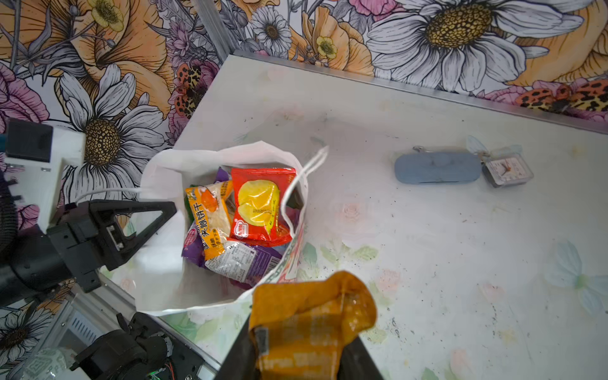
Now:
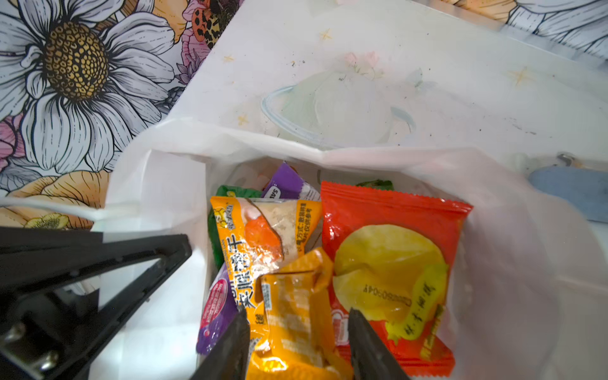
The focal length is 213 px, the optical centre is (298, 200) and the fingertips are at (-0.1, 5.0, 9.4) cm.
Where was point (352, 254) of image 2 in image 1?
[244, 195]
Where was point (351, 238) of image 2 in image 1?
[242, 187]
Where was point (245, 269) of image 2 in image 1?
[203, 218]
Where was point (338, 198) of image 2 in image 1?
[238, 173]
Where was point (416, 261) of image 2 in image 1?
[268, 192]
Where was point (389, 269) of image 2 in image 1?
[259, 195]
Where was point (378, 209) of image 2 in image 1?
[254, 174]
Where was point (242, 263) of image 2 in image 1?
[201, 215]
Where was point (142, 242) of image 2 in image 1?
[154, 200]
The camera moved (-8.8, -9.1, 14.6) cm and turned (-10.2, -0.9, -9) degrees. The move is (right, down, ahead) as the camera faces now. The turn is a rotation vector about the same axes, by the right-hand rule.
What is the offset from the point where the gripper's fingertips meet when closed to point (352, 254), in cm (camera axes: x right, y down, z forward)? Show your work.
Same point in image 1: (244, 195)
Lens distortion: small
Without the rotation = (244, 195) rotated by (10.2, 0.9, 9) degrees = (251, 148)
Disparity in y = 148 - 254 = -106 px
Pixels from centre = 148 - 200 = -52 px
Depth = (focal length × move down - pixels from centre × move ahead) / disparity = (213 × (-9.1) - (-52) × 14.6) / (-106) = (-1938.3 - (-759.2)) / (-106) = -1179.1 / (-106) = 11.1 cm
Right of the camera ≈ 2.8 cm
Down from the camera ≈ 2.6 cm
Offset = (right, down, depth) - fingertips = (2.8, 2.6, 11.1) - (-0.1, 5.0, 9.4) = (2.9, -2.4, 1.7) cm
Is that point where the fingertips would close? no
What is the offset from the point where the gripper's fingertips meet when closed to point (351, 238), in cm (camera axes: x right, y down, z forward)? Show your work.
Same point in image 1: (242, 187)
Lens distortion: small
Without the rotation = (242, 187) rotated by (10.2, 0.9, 9) degrees = (250, 140)
Disparity in x = 250 - 351 = -101 px
Pixels from centre = 250 - 298 = -48 px
Depth = (focal length × move right - pixels from centre × move ahead) / disparity = (213 × (-8.8) - (-48) × 14.6) / (-101) = (-1874.4 - (-700.8)) / (-101) = -1173.6 / (-101) = 11.6 cm
Right of the camera ≈ 2.9 cm
Down from the camera ≈ 1.9 cm
Offset = (right, down, depth) - fingertips = (2.9, 1.9, 11.6) - (-0.1, 5.0, 9.4) = (3.0, -3.1, 2.2) cm
Is that point where the fingertips would close? no
